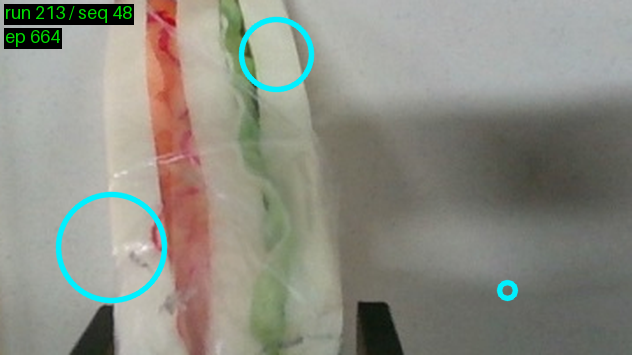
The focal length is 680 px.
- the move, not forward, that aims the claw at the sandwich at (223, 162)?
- left: 1 millimetre, up: 39 millimetres
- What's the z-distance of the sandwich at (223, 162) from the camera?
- about 143 millimetres
